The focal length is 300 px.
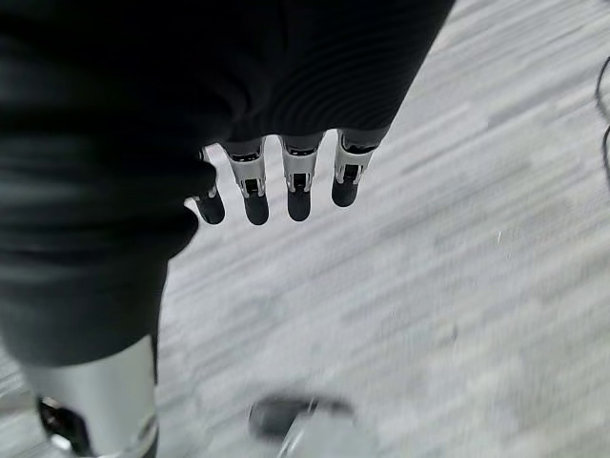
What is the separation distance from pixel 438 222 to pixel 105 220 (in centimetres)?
65.8

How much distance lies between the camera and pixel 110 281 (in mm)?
58

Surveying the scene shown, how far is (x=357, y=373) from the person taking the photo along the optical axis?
1.900 feet

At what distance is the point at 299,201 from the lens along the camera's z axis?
0.183 metres

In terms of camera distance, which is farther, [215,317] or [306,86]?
[215,317]

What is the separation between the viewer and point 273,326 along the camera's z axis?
0.616 m

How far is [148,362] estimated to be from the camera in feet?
0.247

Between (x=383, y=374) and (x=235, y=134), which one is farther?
(x=383, y=374)

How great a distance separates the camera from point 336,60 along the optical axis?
6.1 centimetres

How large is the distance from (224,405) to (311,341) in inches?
8.27

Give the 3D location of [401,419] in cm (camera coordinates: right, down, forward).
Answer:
(20.2, 31.6, 55.4)

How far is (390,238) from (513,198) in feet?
0.842

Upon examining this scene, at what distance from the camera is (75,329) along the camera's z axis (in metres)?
0.060

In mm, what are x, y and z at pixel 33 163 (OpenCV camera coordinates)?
(-38, -12, 45)

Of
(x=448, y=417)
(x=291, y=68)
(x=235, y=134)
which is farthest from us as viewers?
(x=448, y=417)

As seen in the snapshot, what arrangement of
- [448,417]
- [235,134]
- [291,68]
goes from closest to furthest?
[291,68] → [235,134] → [448,417]

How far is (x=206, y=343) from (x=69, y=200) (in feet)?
2.061

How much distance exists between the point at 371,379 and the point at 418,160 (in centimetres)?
45.4

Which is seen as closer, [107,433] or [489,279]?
[107,433]

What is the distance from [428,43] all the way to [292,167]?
89 mm

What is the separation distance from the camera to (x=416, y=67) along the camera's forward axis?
0.069 m

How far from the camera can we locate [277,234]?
64.5 centimetres

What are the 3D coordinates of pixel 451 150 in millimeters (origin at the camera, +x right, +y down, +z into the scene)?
(341, -201, 646)
